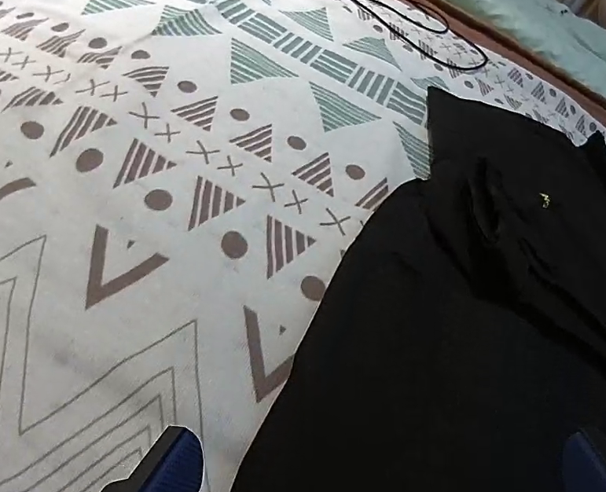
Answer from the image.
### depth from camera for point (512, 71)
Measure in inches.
24.6 in.

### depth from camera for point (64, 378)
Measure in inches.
6.6 in.

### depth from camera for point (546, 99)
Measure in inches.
24.4 in.

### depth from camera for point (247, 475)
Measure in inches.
6.3 in.

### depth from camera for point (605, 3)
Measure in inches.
40.7 in.

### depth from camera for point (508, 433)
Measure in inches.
8.0 in.

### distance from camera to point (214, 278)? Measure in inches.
8.8 in.

